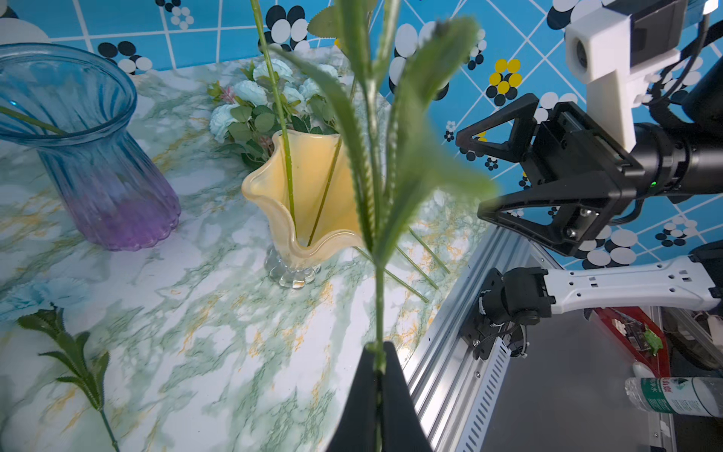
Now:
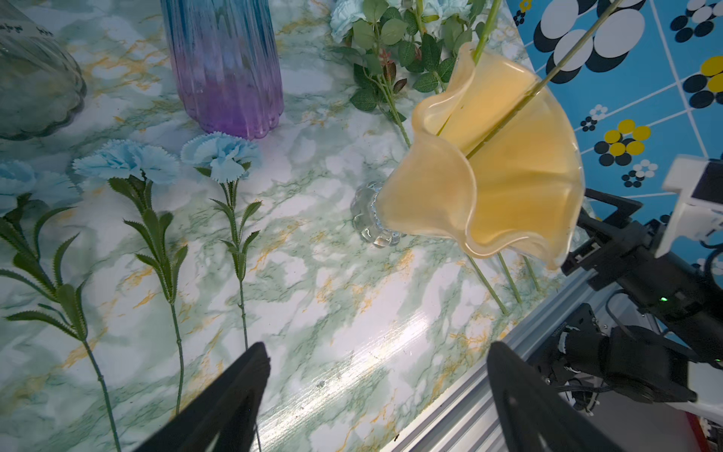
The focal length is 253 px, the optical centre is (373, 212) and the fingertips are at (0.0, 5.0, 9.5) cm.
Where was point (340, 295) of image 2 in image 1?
[272, 343]
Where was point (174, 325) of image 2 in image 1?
[108, 432]
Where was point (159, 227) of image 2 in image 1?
[76, 347]
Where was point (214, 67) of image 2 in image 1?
[101, 200]
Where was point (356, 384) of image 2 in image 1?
[307, 415]
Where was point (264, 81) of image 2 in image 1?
[155, 195]
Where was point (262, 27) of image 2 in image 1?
[134, 159]
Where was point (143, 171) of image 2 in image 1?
[51, 302]
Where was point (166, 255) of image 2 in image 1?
[88, 370]
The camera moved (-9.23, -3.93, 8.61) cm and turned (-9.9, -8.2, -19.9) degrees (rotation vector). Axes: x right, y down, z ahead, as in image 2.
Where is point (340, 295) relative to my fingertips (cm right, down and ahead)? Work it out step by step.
Match in image 1: (272, 343)
Lens distortion: small
Without the rotation = (272, 343) rotated by (9.9, 8.2, 19.9) degrees = (289, 256)
Shift in x = 289 - 340 = -51 px
Pixels from centre = 289 - 373 = -84 px
Depth = (focal length * move right - pixels from centre * move ahead) / shift = (253 * (-9.23) - (-84) * 8.61) / (-51) = (-2335.19 - (-723.24)) / (-51) = -1611.95 / (-51) = 31.6 cm
Right of the camera ≈ -4.1 cm
Down from the camera ≈ 9.7 cm
Offset = (right, down, depth) - fingertips = (-4.1, 9.7, 31.6) - (0.0, 5.0, 9.5) = (-4.1, 4.7, 22.1) cm
Is that point where the fingertips would close? no
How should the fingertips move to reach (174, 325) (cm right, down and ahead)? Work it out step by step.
Match in image 1: (108, 432)
Lens distortion: small, but non-square pixels can throw off triangulation
Depth by eye ≈ 24.4 cm
Right of the camera ≈ -19.3 cm
Down from the camera ≈ 10.3 cm
Offset = (right, down, depth) - fingertips = (-19.3, 10.3, 24.4) - (0.0, 5.0, 9.5) = (-19.3, 5.3, 14.9) cm
Is that point where the fingertips would close? no
